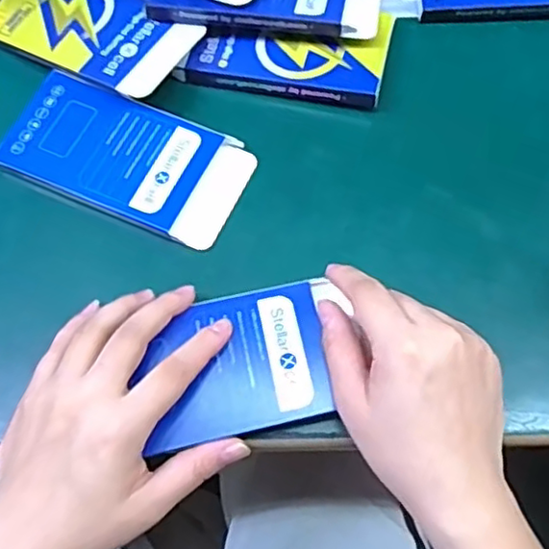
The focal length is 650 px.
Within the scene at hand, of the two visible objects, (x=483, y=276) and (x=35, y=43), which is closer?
(x=483, y=276)

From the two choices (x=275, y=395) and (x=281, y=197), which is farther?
(x=281, y=197)

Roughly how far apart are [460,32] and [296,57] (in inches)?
4.80

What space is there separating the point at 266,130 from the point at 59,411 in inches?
8.61

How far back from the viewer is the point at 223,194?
16.16 inches

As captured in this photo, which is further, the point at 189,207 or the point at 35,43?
the point at 35,43

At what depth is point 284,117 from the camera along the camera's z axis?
17.15 inches

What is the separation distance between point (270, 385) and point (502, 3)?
0.311 meters

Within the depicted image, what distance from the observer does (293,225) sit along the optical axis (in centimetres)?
41.1

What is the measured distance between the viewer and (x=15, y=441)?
343 mm

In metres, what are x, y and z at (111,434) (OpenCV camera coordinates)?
(-0.080, 0.078, 0.325)

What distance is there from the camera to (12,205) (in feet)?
1.376

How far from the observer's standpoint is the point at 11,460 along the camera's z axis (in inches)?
13.43

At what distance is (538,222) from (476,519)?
0.186 metres

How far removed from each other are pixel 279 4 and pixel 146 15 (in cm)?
9.1

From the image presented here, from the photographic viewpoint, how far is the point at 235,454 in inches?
13.77

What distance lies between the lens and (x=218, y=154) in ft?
1.360

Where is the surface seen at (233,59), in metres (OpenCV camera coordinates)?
(-0.028, -0.149, 0.441)

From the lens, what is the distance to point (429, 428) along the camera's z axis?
309 millimetres

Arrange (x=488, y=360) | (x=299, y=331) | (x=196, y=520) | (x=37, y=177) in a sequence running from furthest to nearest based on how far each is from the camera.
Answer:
(x=196, y=520) > (x=37, y=177) > (x=299, y=331) > (x=488, y=360)

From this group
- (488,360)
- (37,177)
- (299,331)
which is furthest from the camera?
(37,177)

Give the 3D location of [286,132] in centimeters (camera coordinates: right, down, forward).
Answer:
(0.9, -9.6, 43.2)

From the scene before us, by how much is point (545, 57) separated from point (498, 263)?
0.514 feet
